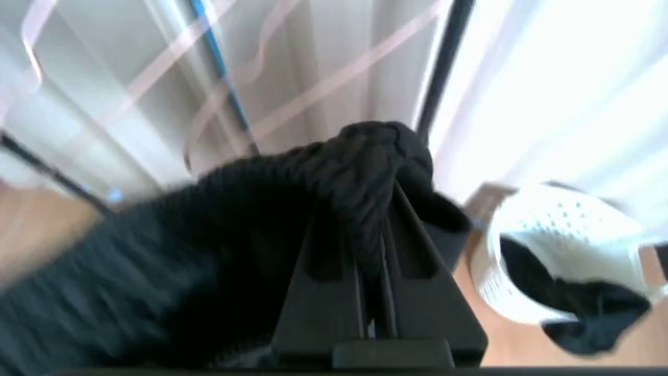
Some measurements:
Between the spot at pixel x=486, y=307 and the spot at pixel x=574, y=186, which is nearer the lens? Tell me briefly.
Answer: It looks like the spot at pixel x=574, y=186 is nearer.
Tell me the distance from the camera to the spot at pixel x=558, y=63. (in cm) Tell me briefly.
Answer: Somewhere near 56.4 cm.
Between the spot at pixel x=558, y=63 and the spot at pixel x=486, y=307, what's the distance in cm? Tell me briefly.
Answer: My estimate is 90.4 cm.
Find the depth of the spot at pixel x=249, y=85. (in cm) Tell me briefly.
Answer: Close to 68.2 cm.
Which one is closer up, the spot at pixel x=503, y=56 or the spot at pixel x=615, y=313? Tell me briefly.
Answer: It's the spot at pixel x=503, y=56.
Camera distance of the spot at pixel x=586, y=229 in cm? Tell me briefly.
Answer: Somewhere near 108.1 cm.
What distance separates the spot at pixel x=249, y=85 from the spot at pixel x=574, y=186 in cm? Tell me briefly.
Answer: Around 95.3 cm, point to point.
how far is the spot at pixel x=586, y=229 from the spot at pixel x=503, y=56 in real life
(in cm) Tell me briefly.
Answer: Around 79.2 cm.
